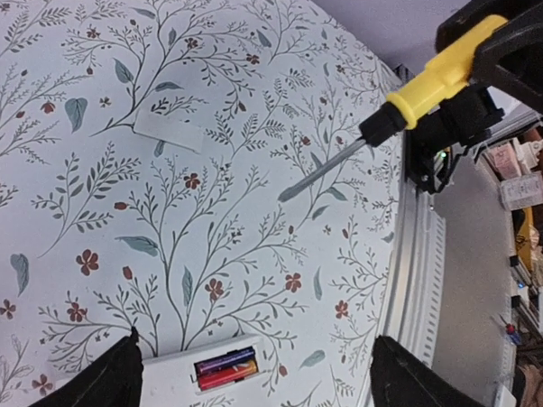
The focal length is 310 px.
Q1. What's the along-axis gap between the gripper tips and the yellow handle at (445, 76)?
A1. It's 5.6 cm.

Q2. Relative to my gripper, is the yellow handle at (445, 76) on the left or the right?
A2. The answer is right.

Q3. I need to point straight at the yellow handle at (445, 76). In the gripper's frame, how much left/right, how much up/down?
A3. Move 8.0 cm right and 8.8 cm up.

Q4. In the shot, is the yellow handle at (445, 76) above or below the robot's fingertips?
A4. The yellow handle at (445, 76) appears above the robot's fingertips in the shot.

